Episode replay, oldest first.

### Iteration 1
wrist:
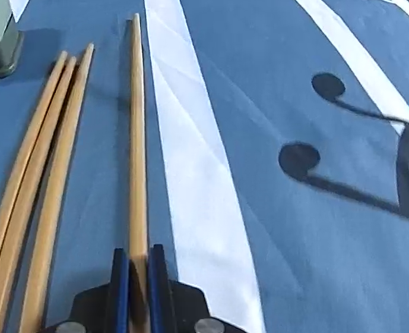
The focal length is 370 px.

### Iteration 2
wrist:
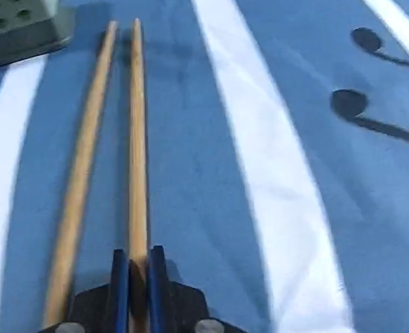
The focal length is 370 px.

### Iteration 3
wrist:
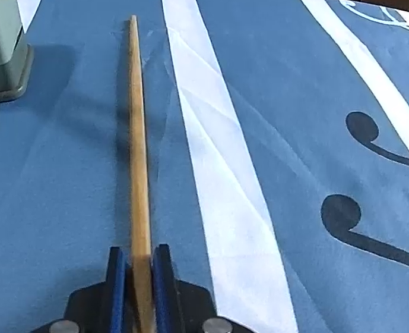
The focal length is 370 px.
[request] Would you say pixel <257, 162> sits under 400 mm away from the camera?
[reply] Yep.
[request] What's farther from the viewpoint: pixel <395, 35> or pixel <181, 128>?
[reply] Pixel <395, 35>.
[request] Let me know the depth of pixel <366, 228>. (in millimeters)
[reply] 153 mm.
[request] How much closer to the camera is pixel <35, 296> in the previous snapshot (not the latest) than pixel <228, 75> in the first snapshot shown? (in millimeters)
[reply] 86 mm.
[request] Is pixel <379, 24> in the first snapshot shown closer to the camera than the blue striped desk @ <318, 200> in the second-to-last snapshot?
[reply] Nope.
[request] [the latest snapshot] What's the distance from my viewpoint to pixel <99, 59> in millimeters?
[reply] 215 mm.
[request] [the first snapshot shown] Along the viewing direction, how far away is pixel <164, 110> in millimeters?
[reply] 186 mm.
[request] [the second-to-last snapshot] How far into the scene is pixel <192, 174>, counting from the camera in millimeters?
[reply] 155 mm.
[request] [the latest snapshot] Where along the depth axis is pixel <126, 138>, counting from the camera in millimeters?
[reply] 173 mm.
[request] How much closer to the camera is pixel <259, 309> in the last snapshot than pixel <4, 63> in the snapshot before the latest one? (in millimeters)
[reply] 94 mm.
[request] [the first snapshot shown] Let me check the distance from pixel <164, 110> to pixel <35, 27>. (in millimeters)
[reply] 141 mm.
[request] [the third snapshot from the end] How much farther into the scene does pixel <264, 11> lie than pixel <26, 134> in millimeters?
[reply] 109 mm.
